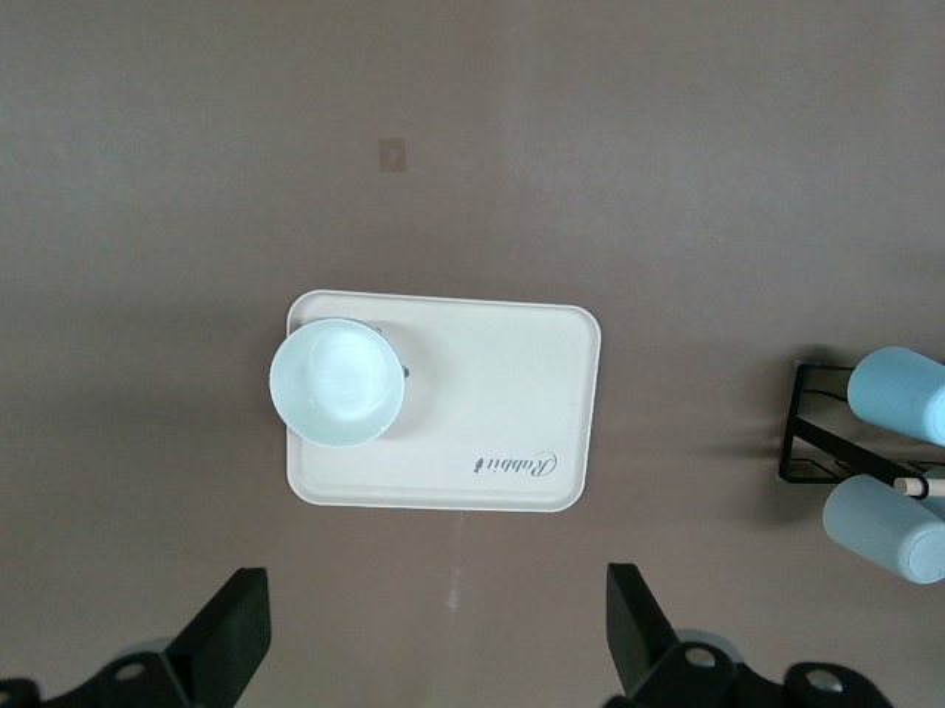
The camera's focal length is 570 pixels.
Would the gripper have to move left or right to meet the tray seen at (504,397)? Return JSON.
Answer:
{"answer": "right"}
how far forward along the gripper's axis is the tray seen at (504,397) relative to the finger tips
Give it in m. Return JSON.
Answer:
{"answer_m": 0.422}
